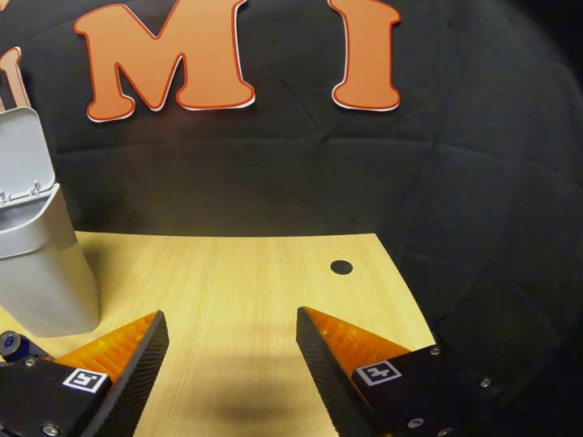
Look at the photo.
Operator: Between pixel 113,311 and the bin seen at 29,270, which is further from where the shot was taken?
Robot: pixel 113,311
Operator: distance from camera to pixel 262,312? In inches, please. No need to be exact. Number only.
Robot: 18
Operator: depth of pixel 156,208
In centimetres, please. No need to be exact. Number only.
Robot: 55
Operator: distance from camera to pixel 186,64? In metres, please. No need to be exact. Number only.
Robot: 0.35
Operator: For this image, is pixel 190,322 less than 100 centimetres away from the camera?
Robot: yes
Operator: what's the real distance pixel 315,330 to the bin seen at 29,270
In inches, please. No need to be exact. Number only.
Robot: 16
